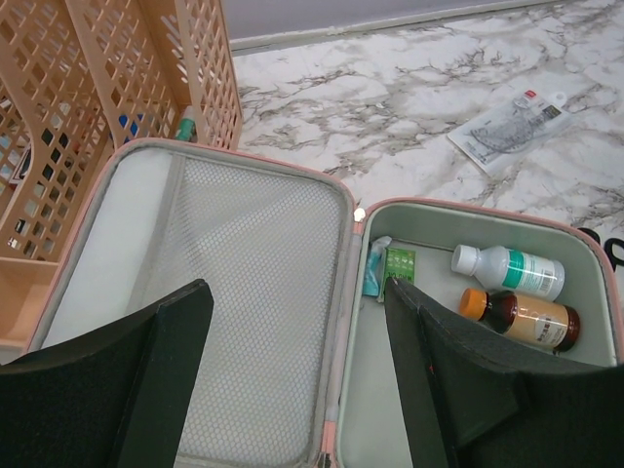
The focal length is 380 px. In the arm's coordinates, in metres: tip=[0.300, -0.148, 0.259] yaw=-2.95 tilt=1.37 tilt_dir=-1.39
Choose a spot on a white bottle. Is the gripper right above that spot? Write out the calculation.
White bottle: pixel (499, 267)
Going straight down, the gripper lands at: (296, 362)
Error right in the picture ≈ 0.197 m
Error up in the picture ≈ 0.094 m
Picture right, in the arm's axes = (cos(yaw), sin(yaw)) = (cos(-2.95), sin(-2.95)) = (-0.982, -0.190)
Picture up, in the arm's axes = (-sin(yaw), cos(yaw)) = (0.190, -0.982)
Move = error right × picture right + error up × picture up = 0.197 × (-0.982, -0.190) + 0.094 × (0.190, -0.982) = (-0.176, -0.130) m
New position = tip + move = (0.300, -0.148) + (-0.176, -0.130) = (0.124, -0.278) m
Distance to move = √((-0.176)² + (-0.130)²) = 0.219 m
Lined up (within 0.02 m)? 0.219 ≥ 0.02, so no
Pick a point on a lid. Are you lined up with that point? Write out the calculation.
Lid: pixel (473, 302)
Going straight down, the gripper lands at: (296, 362)
Error right in the picture ≈ 0.168 m
Error up in the picture ≈ 0.062 m
Picture right, in the arm's axes = (cos(yaw), sin(yaw)) = (cos(-2.95), sin(-2.95)) = (-0.982, -0.190)
Picture up, in the arm's axes = (-sin(yaw), cos(yaw)) = (0.190, -0.982)
Move = error right × picture right + error up × picture up = 0.168 × (-0.982, -0.190) + 0.062 × (0.190, -0.982) = (-0.153, -0.093) m
New position = tip + move = (0.300, -0.148) + (-0.153, -0.093) = (0.147, -0.241) m
Distance to move = √((-0.153)² + (-0.093)²) = 0.179 m
Lined up (within 0.02 m)? 0.179 ≥ 0.02, so no
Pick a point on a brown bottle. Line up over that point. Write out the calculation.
Brown bottle: pixel (531, 321)
Going straight down, the gripper lands at: (296, 362)
Error right in the picture ≈ 0.215 m
Error up in the picture ≈ 0.041 m
Picture right, in the arm's axes = (cos(yaw), sin(yaw)) = (cos(-2.95), sin(-2.95)) = (-0.982, -0.190)
Picture up, in the arm's axes = (-sin(yaw), cos(yaw)) = (0.190, -0.982)
Move = error right × picture right + error up × picture up = 0.215 × (-0.982, -0.190) + 0.041 × (0.190, -0.982) = (-0.203, -0.081) m
New position = tip + move = (0.300, -0.148) + (-0.203, -0.081) = (0.097, -0.229) m
Distance to move = √((-0.203)² + (-0.081)²) = 0.219 m
Already lined up (within 0.02 m)? 0.219 ≥ 0.02, so no
